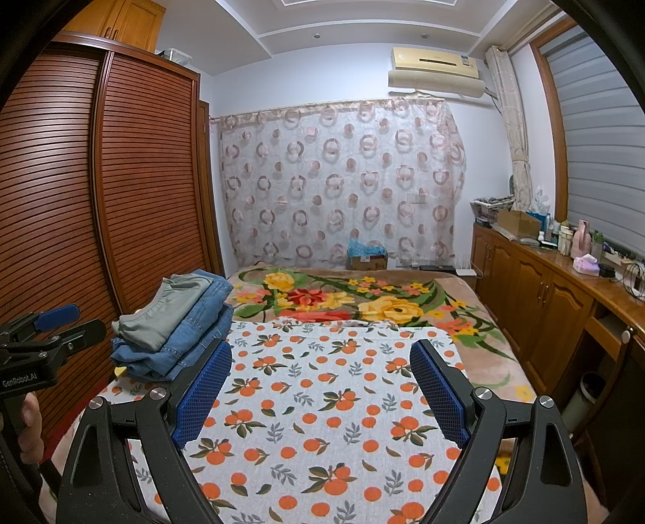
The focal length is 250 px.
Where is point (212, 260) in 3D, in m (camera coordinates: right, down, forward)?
(-0.753, -0.101, 1.598)

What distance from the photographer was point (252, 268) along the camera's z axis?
161.4cm

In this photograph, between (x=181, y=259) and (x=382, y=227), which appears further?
(x=382, y=227)

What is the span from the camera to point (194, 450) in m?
0.244

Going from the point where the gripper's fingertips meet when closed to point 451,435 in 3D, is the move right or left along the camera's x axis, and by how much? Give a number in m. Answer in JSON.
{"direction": "right", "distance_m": 0.044}

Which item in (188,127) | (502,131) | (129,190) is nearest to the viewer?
(129,190)

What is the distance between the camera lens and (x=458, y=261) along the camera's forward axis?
2046 millimetres

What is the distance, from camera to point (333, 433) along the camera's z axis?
11.25 inches

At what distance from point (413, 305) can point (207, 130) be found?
1.894 meters

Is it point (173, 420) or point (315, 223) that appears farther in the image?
point (315, 223)

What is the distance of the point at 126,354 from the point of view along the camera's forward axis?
1.209 feet

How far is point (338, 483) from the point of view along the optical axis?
8.35 inches

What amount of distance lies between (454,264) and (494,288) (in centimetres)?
56.0

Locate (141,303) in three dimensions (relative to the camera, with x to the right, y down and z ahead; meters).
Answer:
(-0.828, 0.127, 0.921)

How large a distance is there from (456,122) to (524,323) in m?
1.648

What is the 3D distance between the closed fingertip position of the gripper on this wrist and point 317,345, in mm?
365

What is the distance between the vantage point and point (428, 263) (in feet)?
6.831

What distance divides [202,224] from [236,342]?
1.140 meters

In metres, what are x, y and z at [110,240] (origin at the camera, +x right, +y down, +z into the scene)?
(-0.845, -0.137, 0.723)

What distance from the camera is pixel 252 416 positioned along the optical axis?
311 millimetres

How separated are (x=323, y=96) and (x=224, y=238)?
1.606 m

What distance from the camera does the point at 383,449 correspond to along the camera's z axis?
0.255 metres

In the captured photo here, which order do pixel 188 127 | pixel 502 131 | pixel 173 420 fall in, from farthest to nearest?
pixel 502 131
pixel 188 127
pixel 173 420

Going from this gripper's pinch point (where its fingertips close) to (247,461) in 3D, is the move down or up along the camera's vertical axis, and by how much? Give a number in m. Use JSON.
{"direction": "down", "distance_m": 0.196}

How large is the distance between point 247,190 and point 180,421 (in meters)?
2.349

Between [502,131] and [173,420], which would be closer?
[173,420]

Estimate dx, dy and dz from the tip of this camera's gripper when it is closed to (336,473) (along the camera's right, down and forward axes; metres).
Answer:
(0.014, 0.195, 0.098)
